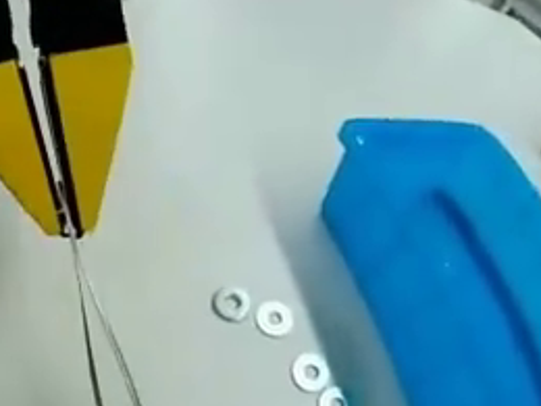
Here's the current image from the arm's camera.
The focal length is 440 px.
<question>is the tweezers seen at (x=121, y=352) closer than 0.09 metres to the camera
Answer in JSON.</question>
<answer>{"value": false}</answer>
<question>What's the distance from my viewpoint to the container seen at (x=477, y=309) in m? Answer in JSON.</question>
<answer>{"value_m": 0.216}</answer>
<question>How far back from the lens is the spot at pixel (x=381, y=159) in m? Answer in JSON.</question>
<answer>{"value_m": 0.219}</answer>
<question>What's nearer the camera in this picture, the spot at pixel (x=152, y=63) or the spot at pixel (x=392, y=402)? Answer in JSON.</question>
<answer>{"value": "spot at pixel (x=392, y=402)"}</answer>
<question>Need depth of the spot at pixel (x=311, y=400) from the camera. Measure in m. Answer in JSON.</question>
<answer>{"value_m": 0.159}</answer>
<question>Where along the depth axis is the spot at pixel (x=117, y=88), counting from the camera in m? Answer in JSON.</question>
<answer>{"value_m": 0.098}</answer>
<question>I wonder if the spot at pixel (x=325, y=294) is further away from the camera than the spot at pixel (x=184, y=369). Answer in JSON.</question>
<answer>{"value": true}</answer>
